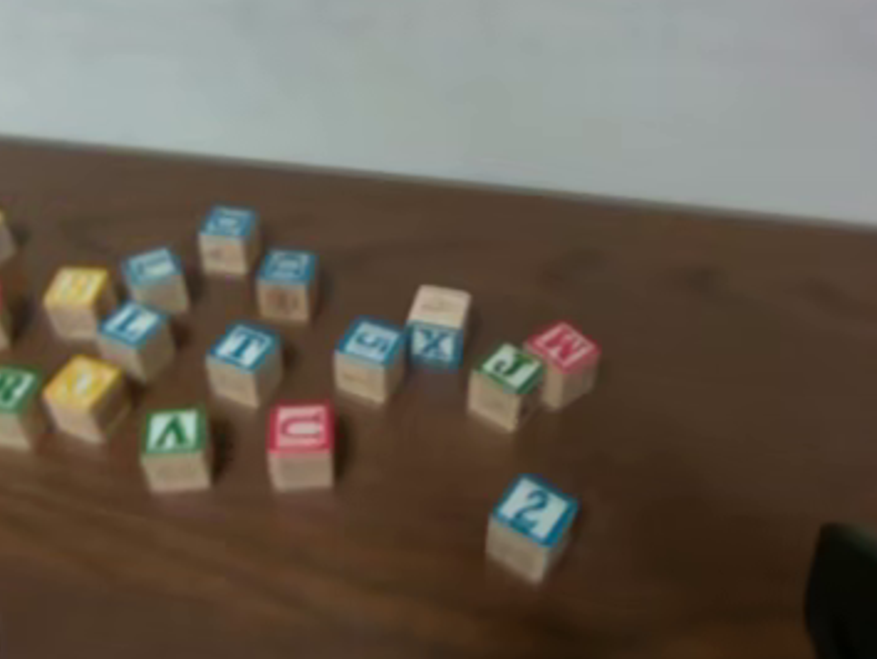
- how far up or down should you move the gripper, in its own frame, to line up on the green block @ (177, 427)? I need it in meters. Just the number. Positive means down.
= 0.141
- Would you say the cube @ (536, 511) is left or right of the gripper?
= right
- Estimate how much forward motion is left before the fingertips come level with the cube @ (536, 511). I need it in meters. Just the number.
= 0.219
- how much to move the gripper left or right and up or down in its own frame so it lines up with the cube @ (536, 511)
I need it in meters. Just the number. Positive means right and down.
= [0.070, 0.155]
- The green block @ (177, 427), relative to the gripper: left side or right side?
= left
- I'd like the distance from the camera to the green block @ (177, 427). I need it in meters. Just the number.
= 0.395
